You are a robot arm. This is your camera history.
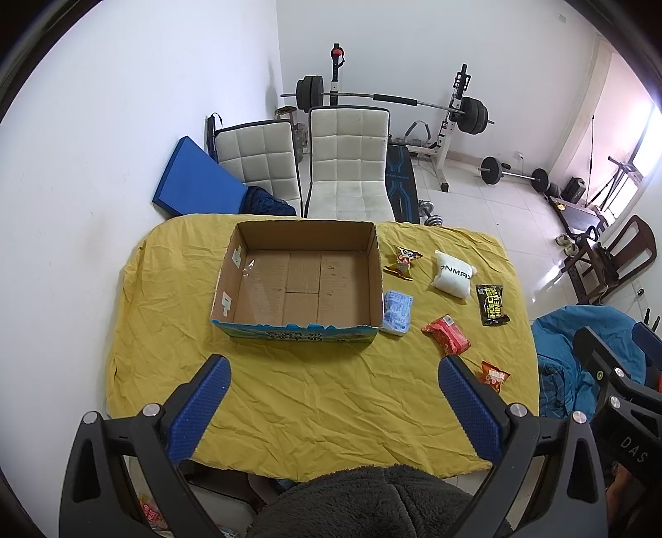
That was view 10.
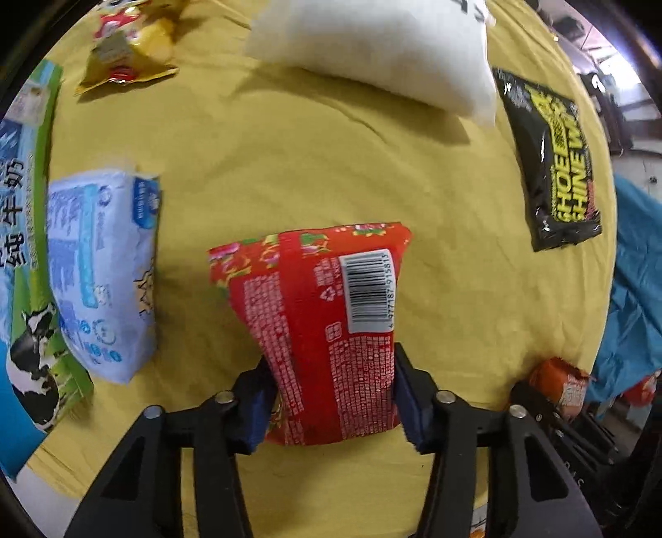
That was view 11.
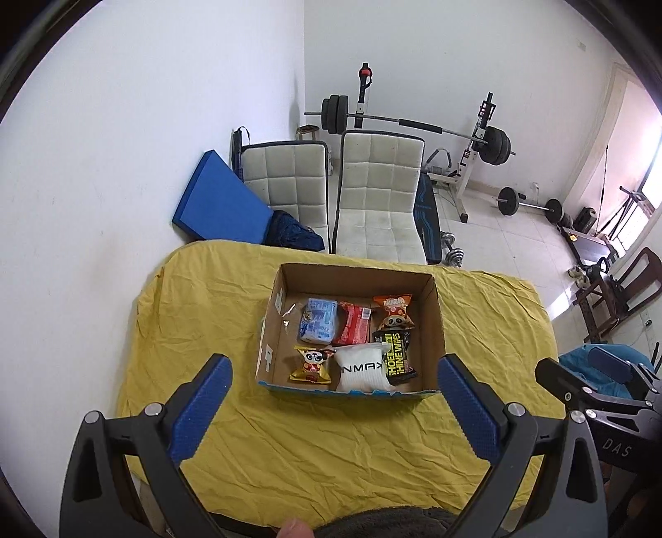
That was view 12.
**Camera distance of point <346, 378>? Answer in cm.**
43.4

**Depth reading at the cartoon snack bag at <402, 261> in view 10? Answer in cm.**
59.0

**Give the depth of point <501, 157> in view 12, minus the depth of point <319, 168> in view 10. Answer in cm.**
23.0

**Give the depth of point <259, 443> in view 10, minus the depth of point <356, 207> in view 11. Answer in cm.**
31.1

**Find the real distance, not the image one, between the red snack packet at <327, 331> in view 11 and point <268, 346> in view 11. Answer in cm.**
2.1

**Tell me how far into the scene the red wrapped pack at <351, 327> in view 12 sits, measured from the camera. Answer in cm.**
51.6

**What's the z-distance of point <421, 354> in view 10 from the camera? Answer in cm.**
51.2

